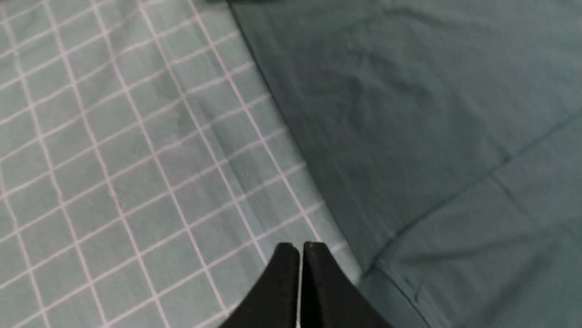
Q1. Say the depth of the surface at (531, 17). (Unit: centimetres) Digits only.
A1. 37.8

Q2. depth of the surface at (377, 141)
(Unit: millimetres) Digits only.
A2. 355

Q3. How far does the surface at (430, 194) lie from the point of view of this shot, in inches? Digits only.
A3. 13.2

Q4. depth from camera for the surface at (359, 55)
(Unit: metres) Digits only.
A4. 0.384

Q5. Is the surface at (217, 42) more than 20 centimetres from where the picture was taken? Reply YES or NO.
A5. YES

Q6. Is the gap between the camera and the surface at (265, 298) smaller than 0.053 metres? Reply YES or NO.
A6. NO

